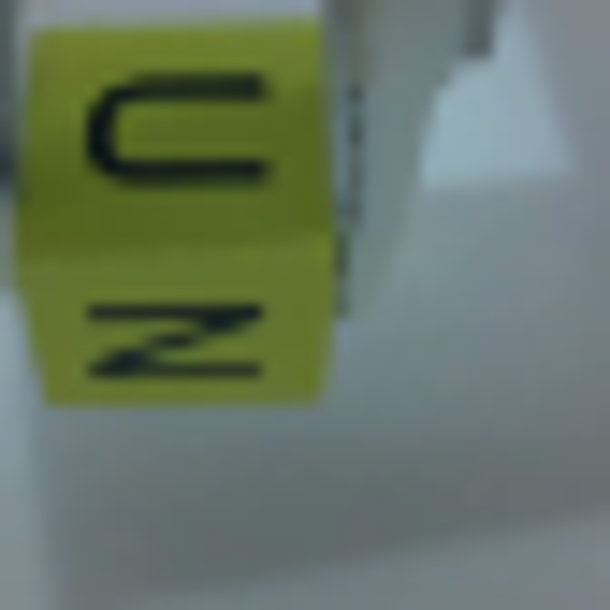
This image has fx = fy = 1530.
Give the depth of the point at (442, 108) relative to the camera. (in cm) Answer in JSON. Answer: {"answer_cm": 33.6}
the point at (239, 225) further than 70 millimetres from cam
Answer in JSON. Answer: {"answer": true}
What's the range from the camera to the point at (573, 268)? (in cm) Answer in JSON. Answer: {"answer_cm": 31.2}
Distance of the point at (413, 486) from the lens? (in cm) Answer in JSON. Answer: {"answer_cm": 27.5}
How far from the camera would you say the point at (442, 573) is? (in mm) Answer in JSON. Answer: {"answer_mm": 265}
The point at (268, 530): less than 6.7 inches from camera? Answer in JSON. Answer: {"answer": false}
